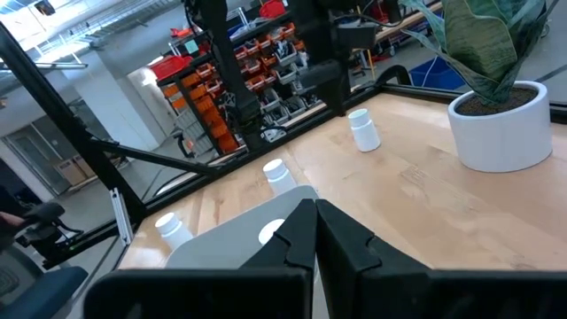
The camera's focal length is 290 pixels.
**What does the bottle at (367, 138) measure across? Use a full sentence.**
In reality, the bottle at (367, 138) is 4.0 cm wide.

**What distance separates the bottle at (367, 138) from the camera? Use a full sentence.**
Relative to the camera, the bottle at (367, 138) sits at a depth of 51.1 cm.

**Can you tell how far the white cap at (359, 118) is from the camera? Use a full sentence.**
The depth of the white cap at (359, 118) is 50.0 cm.

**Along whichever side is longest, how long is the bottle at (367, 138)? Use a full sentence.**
A ruler laid along the bottle at (367, 138) would read about 7.7 cm.

